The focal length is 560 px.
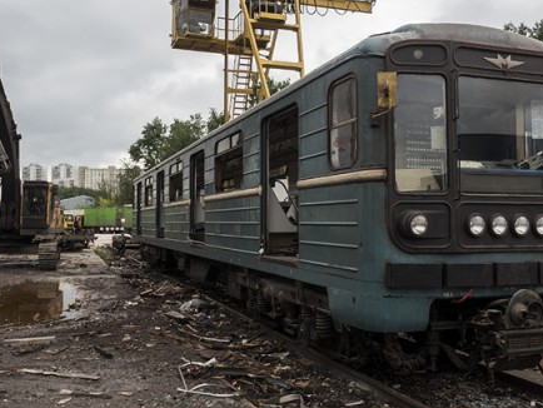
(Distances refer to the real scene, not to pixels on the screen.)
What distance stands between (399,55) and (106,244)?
28.6 metres

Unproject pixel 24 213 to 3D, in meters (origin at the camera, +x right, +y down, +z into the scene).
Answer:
(-7.99, 0.30, 17.71)

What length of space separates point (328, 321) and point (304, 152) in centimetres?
178

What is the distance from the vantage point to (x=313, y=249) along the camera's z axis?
5532 millimetres

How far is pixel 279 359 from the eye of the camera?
6.42 metres

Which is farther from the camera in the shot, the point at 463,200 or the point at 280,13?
the point at 280,13

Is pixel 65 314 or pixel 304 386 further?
pixel 65 314

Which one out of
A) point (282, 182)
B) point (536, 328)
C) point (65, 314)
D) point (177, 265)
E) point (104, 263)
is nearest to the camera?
point (536, 328)

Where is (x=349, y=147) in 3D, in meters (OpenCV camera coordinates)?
(0.69, -0.51, 4.98)

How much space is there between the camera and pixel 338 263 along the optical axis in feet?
16.5

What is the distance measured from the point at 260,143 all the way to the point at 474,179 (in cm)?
291

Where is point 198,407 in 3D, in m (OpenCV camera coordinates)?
(-0.63, 1.75, 4.80)

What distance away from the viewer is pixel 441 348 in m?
5.12

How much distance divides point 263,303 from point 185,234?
3.86m

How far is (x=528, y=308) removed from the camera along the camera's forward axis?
4783 mm

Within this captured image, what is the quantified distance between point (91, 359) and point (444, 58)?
4.96m

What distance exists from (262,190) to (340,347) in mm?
2128

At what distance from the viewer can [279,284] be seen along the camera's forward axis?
22.1 feet

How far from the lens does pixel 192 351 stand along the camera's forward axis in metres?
6.79

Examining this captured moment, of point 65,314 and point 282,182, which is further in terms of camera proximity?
point 65,314

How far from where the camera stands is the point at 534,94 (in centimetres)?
515

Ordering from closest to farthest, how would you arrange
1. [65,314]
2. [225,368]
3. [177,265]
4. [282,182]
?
[225,368], [282,182], [65,314], [177,265]

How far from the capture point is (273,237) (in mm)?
7229
